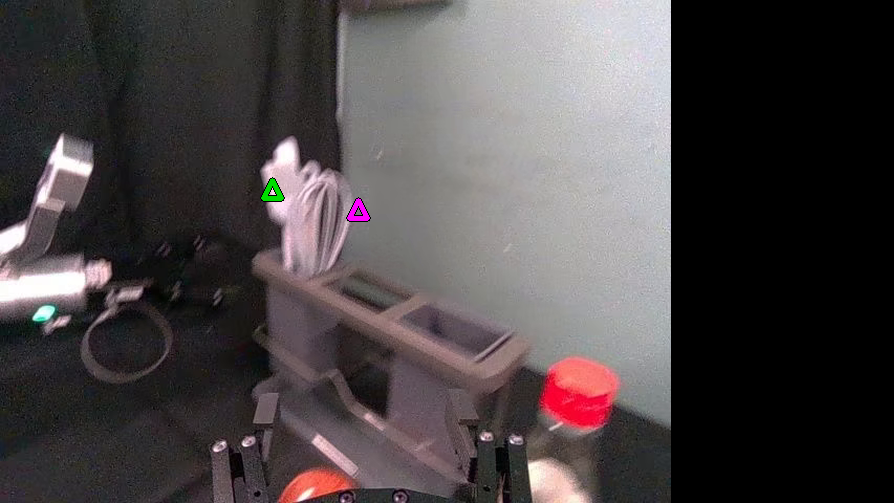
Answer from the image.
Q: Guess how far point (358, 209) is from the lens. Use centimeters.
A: Somewhere near 102.3cm.
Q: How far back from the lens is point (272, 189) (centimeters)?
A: Approximately 34.7cm.
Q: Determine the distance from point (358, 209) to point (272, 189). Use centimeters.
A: Roughly 68.7cm in a straight line.
